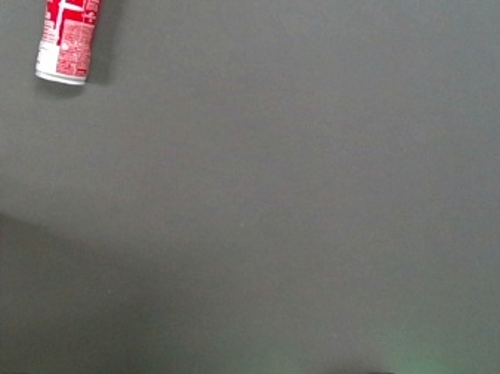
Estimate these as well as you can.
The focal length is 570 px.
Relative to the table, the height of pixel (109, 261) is 0.0 in.
